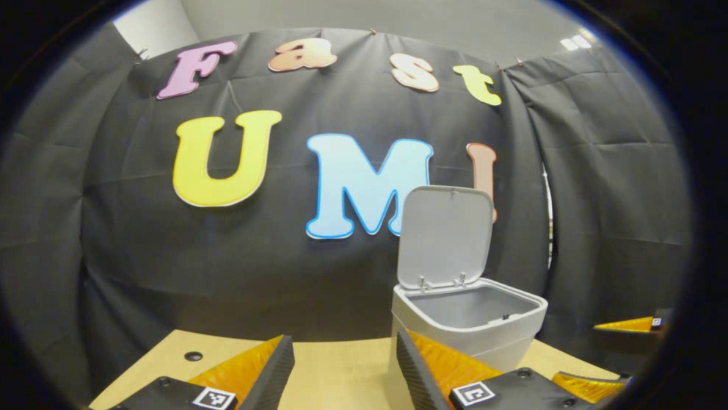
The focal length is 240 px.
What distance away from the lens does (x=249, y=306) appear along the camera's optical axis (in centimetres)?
59.0

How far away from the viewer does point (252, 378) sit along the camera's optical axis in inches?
2.62

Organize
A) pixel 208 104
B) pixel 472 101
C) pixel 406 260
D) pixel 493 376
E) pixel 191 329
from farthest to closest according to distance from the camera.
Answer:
1. pixel 472 101
2. pixel 208 104
3. pixel 191 329
4. pixel 406 260
5. pixel 493 376

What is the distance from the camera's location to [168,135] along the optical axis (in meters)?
0.57

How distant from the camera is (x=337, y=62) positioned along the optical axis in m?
0.83

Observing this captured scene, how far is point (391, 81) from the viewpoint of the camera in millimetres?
874

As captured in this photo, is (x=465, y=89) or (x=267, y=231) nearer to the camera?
(x=267, y=231)

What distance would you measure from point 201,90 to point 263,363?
100.4cm

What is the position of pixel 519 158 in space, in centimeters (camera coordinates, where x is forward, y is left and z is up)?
(102.2, -81.9, 30.2)

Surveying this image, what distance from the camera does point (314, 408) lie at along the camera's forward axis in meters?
0.29

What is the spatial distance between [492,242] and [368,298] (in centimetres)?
59.5

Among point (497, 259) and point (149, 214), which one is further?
point (497, 259)

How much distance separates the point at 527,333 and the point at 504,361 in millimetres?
64

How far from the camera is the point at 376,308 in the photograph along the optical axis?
0.69 m

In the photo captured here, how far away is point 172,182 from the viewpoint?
1.820ft

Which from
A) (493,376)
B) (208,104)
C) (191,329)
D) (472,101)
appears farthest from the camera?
(472,101)

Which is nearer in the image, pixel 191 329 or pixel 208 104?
pixel 191 329

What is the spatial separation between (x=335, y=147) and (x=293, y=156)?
0.456 ft

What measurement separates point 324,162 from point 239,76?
57.4 cm

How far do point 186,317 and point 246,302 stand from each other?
0.804 ft

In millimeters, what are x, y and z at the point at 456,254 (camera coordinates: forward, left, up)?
(472, -204, -116)

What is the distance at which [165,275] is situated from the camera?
0.51 m

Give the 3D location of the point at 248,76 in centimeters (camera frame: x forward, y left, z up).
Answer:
(72.2, 43.2, 59.9)
